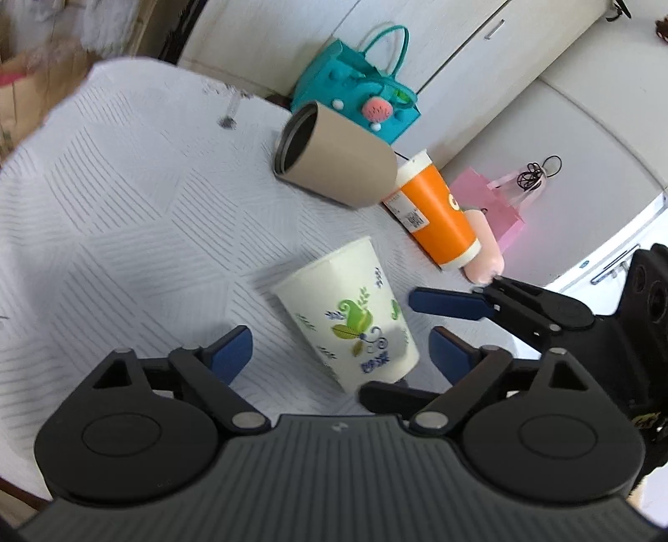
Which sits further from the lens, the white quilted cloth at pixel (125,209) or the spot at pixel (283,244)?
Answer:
spot at pixel (283,244)
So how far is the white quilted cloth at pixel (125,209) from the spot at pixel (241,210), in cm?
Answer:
8.9
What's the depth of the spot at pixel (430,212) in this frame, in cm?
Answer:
33.5
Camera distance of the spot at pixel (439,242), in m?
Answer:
0.349
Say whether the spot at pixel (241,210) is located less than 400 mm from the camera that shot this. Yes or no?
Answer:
Yes.
